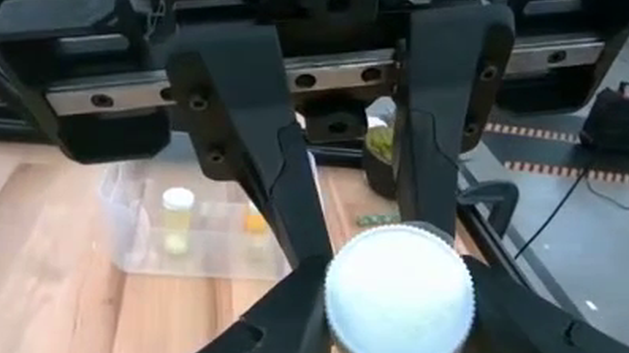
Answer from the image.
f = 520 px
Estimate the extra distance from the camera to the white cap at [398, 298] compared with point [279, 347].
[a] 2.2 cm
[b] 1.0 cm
a
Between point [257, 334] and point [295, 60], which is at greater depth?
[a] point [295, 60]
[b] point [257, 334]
a
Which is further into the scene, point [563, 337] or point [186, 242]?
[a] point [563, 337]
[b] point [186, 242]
b
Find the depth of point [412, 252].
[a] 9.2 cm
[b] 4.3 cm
a
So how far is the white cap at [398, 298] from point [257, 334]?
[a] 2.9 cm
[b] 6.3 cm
a
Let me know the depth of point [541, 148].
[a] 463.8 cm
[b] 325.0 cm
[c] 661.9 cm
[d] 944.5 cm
b
